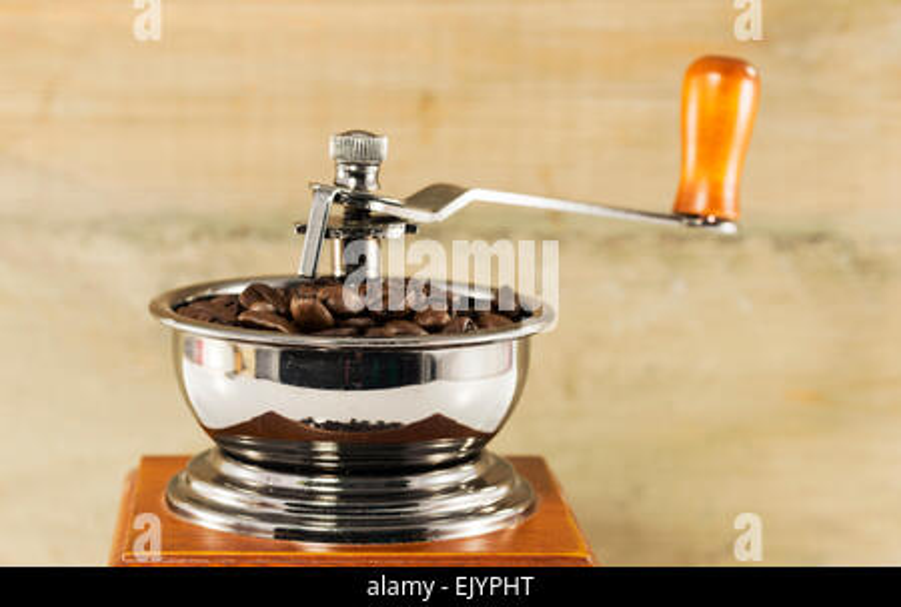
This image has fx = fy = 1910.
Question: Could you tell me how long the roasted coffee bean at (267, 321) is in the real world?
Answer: 14 millimetres

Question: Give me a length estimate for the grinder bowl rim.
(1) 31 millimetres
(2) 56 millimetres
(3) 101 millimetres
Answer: (3) 101 millimetres

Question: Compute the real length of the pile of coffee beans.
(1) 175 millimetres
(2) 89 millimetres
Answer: (2) 89 millimetres

